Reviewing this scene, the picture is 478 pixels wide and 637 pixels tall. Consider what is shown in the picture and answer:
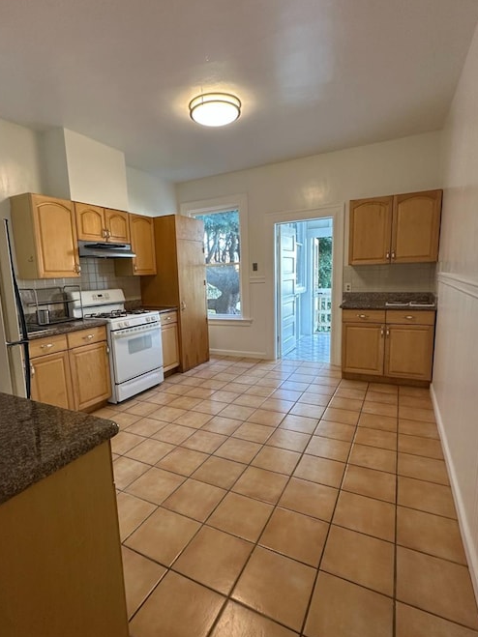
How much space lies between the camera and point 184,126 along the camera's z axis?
3.35 metres

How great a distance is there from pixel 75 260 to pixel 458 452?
3.49 m

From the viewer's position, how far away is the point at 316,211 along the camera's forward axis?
4.53 meters

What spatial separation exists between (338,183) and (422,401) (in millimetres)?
2783

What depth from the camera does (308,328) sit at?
667cm

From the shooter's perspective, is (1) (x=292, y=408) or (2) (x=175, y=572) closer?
(2) (x=175, y=572)

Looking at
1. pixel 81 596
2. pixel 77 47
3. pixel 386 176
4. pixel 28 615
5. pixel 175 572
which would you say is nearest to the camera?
pixel 28 615

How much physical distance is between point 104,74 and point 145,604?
3222 mm

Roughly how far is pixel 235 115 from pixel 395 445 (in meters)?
2.93

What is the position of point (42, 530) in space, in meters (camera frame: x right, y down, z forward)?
(-0.48, 0.51, 0.77)

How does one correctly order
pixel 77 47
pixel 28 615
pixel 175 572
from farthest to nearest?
pixel 77 47, pixel 175 572, pixel 28 615

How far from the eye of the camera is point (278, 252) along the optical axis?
16.2 feet

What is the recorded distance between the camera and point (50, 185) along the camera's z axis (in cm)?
340

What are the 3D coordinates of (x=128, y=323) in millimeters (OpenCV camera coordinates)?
(-1193, 55, 3521)

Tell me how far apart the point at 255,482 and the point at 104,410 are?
194cm

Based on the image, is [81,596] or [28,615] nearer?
[28,615]

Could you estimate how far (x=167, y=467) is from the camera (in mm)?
2290

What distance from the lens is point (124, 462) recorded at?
92.9 inches

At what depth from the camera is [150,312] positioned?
3947 millimetres

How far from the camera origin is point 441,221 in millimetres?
3572

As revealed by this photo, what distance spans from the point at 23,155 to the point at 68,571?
3668 millimetres

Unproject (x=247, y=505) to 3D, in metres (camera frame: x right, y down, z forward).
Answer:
(0.04, 1.08, 1.92)

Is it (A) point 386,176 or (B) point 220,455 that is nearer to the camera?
(B) point 220,455
